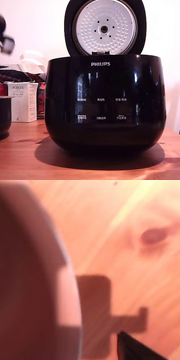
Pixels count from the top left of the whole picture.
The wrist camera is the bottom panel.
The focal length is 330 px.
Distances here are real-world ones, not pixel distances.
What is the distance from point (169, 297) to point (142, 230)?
5.2 centimetres

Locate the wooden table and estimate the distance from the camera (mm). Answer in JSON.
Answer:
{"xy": [168, 202], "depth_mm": 228}

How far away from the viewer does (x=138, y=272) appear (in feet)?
0.785

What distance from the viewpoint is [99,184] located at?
0.728 feet

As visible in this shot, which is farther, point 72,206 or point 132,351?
point 72,206

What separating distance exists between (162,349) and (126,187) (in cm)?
12.1

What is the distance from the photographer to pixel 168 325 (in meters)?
0.251

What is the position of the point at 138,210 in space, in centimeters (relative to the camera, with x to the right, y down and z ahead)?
(3.1, -4.0, 22.8)

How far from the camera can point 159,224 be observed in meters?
0.231

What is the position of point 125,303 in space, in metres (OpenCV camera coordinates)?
(0.025, 0.024, 0.245)

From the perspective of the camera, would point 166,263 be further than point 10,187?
Yes

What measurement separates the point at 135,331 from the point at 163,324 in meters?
0.021

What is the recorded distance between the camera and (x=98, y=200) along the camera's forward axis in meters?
0.225

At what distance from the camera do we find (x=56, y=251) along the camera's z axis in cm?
12.3

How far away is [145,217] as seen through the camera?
0.229 metres

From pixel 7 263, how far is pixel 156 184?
0.113m

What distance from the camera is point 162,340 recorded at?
0.833ft

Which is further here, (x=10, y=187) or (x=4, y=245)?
(x=4, y=245)
